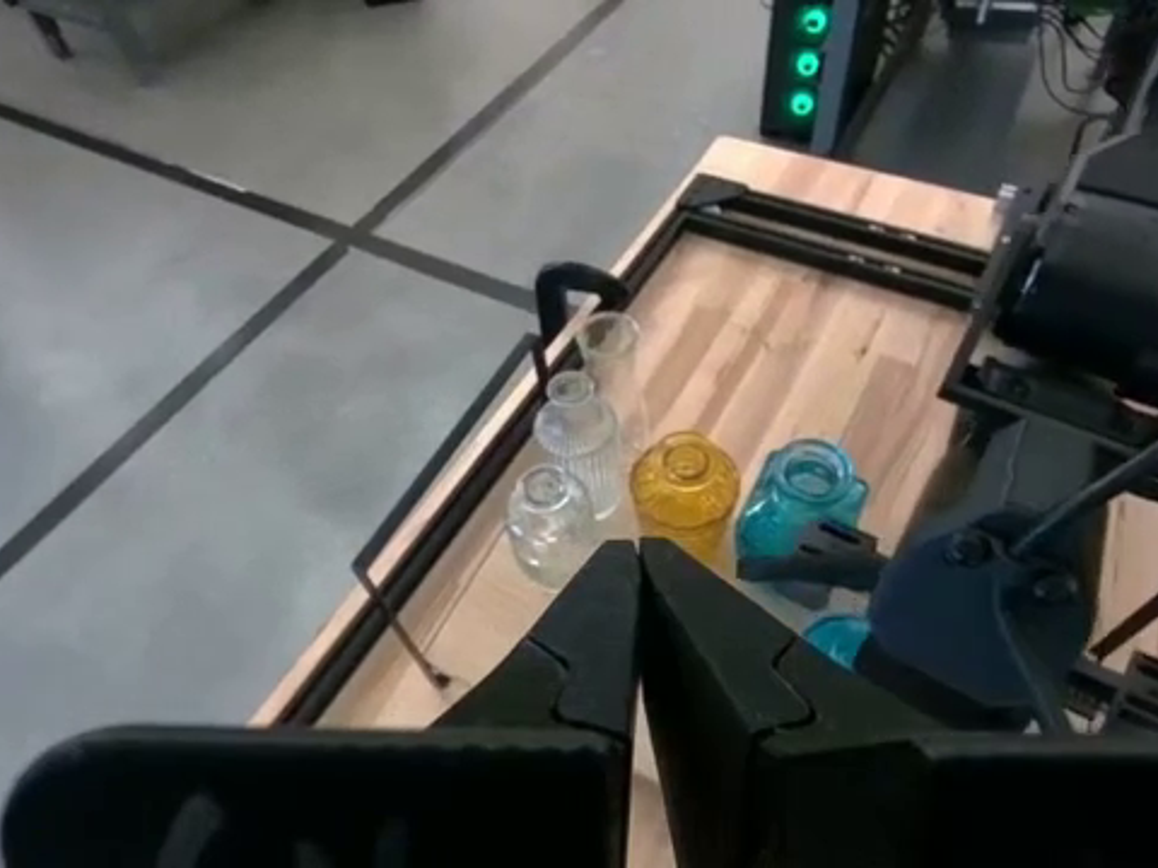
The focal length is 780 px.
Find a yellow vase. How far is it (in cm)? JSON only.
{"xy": [681, 471], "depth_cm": 50.2}
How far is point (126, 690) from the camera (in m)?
1.50
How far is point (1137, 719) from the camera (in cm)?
29.5
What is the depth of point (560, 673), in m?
0.07
